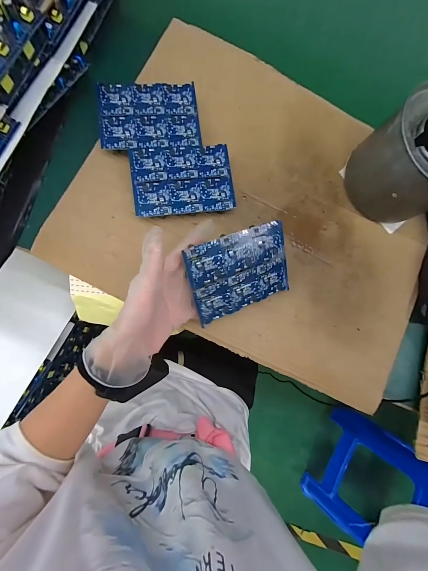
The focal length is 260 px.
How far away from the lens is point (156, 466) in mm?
313

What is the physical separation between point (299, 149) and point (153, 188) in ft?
0.76

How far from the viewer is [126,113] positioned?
349 mm

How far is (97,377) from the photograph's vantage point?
256 mm

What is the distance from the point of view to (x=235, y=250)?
0.30 meters

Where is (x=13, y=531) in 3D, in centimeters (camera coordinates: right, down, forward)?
(-16.6, 20.4, 21.1)

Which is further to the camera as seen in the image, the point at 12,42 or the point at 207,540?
the point at 12,42

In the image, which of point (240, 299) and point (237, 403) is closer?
point (240, 299)

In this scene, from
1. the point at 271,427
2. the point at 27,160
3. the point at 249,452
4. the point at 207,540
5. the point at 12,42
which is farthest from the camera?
the point at 271,427

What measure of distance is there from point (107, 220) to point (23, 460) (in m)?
0.28

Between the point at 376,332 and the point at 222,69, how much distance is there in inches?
18.14

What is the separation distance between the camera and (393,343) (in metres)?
0.38

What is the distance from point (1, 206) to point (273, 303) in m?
0.39

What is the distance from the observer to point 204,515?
0.763 feet

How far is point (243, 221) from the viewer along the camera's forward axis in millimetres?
368

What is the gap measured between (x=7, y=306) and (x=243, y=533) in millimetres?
807

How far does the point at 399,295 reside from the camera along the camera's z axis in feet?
1.27

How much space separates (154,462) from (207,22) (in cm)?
95.5

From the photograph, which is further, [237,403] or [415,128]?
[237,403]

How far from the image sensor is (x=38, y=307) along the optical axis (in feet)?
2.58

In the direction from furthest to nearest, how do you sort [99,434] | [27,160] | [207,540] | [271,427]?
[271,427] → [99,434] → [27,160] → [207,540]

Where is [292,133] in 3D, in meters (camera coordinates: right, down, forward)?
(0.120, -0.232, 0.389)

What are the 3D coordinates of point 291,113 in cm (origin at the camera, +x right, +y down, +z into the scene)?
(11.8, -26.2, 38.9)
